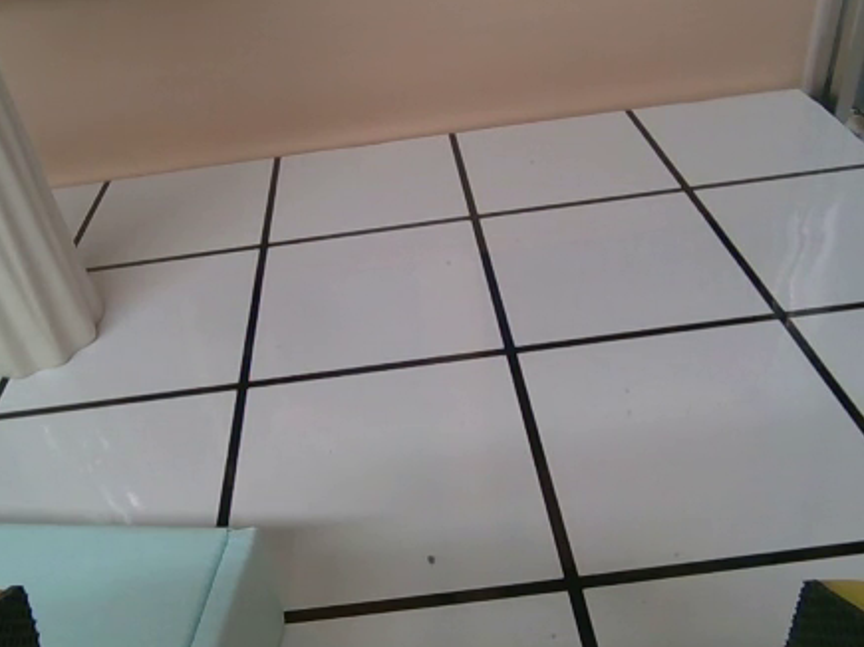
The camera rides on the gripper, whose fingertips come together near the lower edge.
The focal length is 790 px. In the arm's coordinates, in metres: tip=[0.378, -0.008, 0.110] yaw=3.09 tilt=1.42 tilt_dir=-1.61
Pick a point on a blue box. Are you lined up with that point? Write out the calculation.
Blue box: at (58, 630)
Where the gripper would land, going straight down: below the image
Error right in the image ≈ -0.082 m
Error up in the image ≈ 0.045 m
Image right, in the arm's axes = (cos(yaw), sin(yaw)) = (cos(3.09), sin(3.09)) = (-0.999, 0.052)
Image up, in the arm's axes = (-sin(yaw), cos(yaw)) = (-0.052, -0.999)
Move = error right * image right + error up * image up = -0.082 * (-0.999, 0.052) + 0.045 * (-0.052, -0.999) = (0.080, -0.049) m
Goal = tip + move = (0.378, -0.008) + (0.080, -0.049) = (0.458, -0.057) m
Distance to move = sqrt(0.080^2 + (-0.049)^2) = 0.094 m
Lined up (within 0.02 m)? 0.094 >= 0.02, so no
